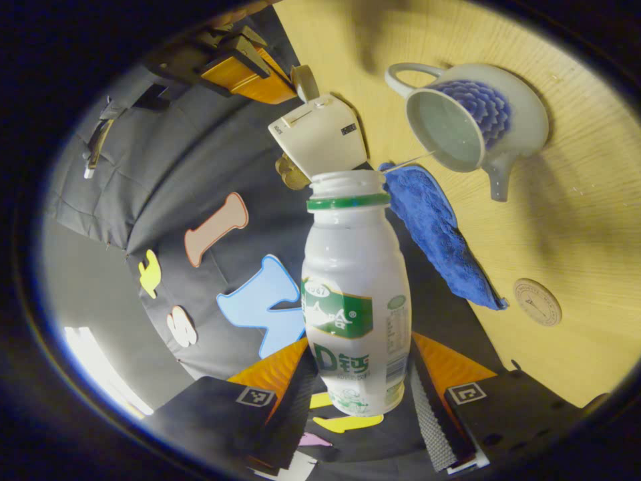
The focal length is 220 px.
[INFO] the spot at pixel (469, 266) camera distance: 31.0 centimetres
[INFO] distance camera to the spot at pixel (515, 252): 19.8 centimetres
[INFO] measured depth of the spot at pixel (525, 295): 20.7 centimetres
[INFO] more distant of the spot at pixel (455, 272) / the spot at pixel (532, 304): the spot at pixel (455, 272)
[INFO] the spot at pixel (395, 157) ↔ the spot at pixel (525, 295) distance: 37.5 centimetres
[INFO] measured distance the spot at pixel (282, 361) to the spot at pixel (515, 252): 30.6 centimetres
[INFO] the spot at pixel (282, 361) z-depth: 10.4 centimetres
